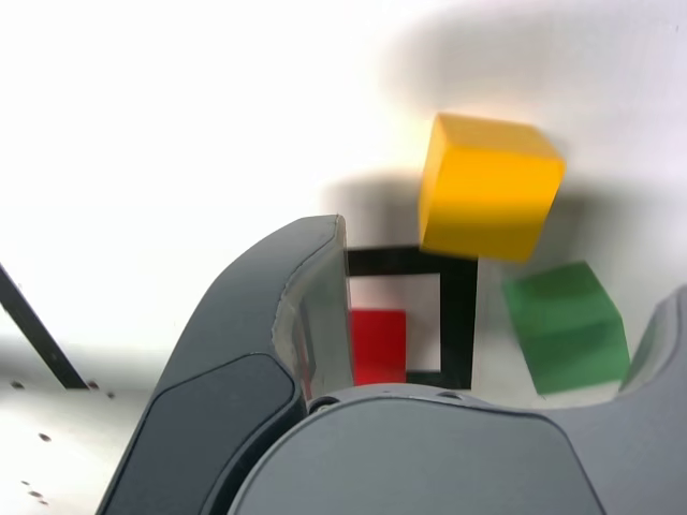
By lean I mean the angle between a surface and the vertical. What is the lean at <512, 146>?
0°.

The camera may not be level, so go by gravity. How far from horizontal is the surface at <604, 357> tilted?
1°.

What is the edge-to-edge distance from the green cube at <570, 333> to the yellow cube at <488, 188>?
4 centimetres.

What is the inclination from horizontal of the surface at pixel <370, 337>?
68°.

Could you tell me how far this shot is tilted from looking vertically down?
34°.

